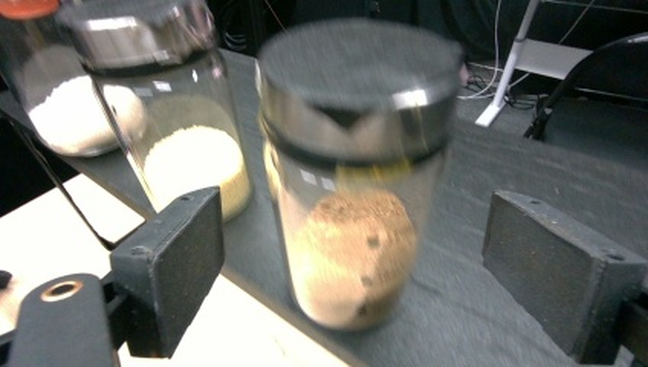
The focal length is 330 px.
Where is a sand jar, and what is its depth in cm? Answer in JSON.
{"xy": [144, 42], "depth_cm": 11.7}
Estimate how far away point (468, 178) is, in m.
0.21
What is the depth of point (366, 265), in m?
0.11
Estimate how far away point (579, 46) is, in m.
1.60
